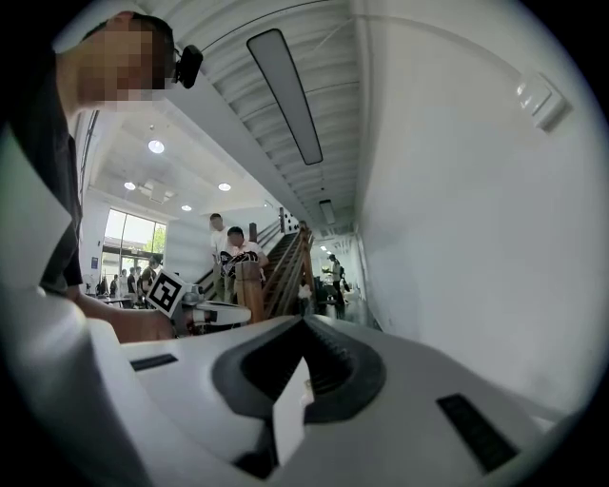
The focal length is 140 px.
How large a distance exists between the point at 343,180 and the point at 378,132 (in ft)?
5.071

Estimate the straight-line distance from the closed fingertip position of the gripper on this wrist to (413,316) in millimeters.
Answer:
1254

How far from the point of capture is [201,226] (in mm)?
2378

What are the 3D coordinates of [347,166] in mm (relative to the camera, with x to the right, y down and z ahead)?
(679, -1226, 2125)

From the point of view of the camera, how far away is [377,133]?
982mm

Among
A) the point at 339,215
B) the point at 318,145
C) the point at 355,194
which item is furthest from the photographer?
the point at 339,215

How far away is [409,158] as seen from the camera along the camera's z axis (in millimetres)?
653

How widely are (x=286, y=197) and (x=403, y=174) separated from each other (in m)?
2.010

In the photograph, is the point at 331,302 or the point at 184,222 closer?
the point at 184,222

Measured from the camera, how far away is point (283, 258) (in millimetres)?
2082

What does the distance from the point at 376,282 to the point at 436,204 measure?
205.7 centimetres

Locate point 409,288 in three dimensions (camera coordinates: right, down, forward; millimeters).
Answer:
(821, 366, 965)

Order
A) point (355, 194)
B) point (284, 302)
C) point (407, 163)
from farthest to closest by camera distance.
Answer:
point (355, 194)
point (284, 302)
point (407, 163)

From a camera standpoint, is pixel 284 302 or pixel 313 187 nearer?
pixel 284 302

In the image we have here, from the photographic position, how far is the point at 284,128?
1.353m

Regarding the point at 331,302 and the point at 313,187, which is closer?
the point at 313,187

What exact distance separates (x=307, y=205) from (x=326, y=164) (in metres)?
1.425

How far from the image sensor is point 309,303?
2537 mm

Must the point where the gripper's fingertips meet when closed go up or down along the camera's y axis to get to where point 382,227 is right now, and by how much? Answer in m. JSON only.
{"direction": "up", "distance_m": 0.225}

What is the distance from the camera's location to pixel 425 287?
2.329 ft

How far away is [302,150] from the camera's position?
1281mm

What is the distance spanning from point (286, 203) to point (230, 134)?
1606 mm

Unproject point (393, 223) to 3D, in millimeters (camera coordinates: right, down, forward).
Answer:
(789, -175, 1173)

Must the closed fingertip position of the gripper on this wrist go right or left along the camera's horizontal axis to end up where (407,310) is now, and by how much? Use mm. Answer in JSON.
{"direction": "right", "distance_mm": 869}

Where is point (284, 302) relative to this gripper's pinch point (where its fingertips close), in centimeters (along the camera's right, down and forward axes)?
(-29.2, 81.3, 184.8)

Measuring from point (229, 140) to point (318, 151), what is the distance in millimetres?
909

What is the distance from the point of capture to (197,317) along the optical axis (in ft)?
0.717
